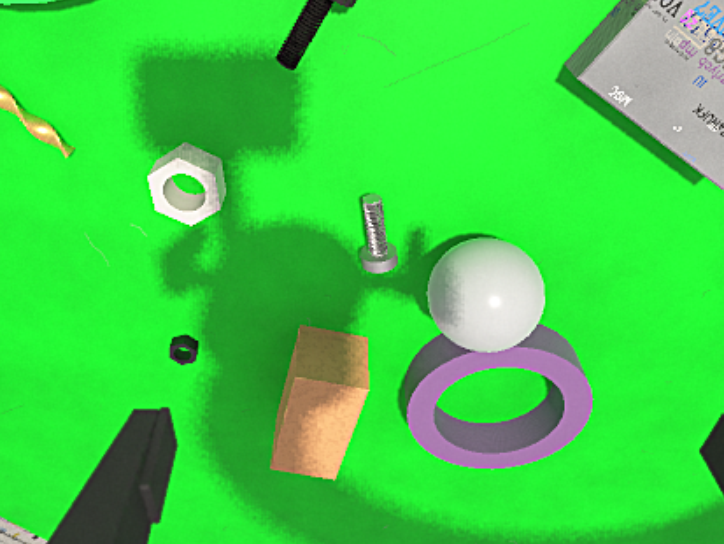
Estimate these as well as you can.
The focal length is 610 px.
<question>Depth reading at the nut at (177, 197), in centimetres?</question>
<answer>29.9 cm</answer>
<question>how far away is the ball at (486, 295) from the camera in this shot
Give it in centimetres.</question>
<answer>28.3 cm</answer>
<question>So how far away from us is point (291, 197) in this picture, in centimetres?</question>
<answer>30.9 cm</answer>
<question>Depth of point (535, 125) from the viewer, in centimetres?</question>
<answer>28.8 cm</answer>
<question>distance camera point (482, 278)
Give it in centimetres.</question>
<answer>28.5 cm</answer>
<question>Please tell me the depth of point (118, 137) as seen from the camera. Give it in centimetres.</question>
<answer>28.8 cm</answer>
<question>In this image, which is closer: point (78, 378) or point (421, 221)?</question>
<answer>point (421, 221)</answer>
